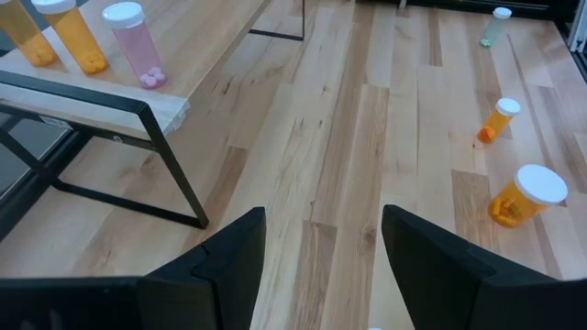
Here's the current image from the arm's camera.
Should I tell a person facing the camera to turn to their right from the orange medicine bottle at column 537, row 191 to find the small pink bottle at column 123, row 15?
yes
In a photo editor, should I drag the orange medicine bottle at column 537, row 191 right or left to bring it horizontally closer to the small pink bottle at column 123, row 15?
left
